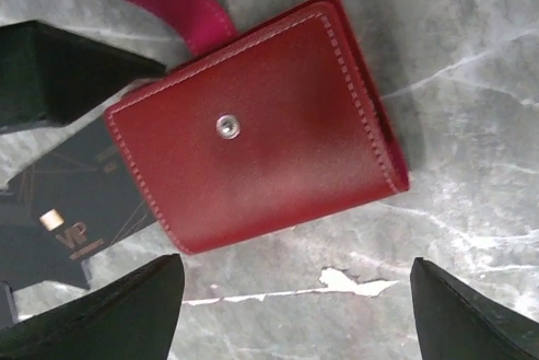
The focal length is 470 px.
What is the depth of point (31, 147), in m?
0.23
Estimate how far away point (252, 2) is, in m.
0.17
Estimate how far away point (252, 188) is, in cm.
18.7
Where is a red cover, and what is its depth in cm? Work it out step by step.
Pixel: (311, 162)
Edges: (218, 51), (290, 224)
Size in the image = √((290 - 218)² + (224 - 51)²) = 187 px
Real size ≈ 7.1 cm
Distance from the camera = focal length · real size / size in the image = 470 · 7.1 / 187 = 17.8 cm
